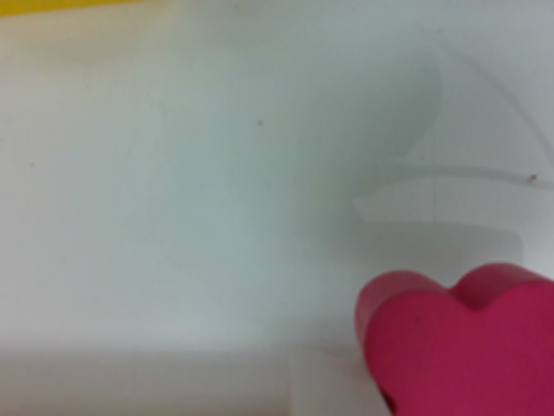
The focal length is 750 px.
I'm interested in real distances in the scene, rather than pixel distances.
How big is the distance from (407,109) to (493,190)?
30 millimetres

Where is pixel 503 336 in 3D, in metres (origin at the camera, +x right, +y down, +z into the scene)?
(0.037, 0.021, 0.125)

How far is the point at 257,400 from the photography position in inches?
7.51

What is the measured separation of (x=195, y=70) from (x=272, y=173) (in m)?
0.031

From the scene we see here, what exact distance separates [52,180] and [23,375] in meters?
0.048

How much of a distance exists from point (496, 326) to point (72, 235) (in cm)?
10.6

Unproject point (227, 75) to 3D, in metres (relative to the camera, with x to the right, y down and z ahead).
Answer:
(-0.012, -0.033, 0.184)

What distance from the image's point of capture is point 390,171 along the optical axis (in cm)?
18.8

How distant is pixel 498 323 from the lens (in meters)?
0.125

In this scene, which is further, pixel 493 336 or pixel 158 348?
pixel 158 348

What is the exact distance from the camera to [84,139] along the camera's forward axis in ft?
0.603

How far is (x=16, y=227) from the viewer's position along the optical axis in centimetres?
18.5

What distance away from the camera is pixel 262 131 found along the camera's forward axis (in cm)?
18.6

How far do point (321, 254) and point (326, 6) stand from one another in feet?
0.202

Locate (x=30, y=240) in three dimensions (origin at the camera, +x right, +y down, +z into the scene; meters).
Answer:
(-0.059, 0.008, 0.185)

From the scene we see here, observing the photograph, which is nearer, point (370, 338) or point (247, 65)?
point (370, 338)

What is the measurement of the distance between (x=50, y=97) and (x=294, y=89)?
2.31 inches

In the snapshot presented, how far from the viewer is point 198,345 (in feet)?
0.620

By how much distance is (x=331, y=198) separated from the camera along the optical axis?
188mm

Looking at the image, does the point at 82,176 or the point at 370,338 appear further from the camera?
the point at 82,176

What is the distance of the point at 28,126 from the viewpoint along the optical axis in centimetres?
18.3
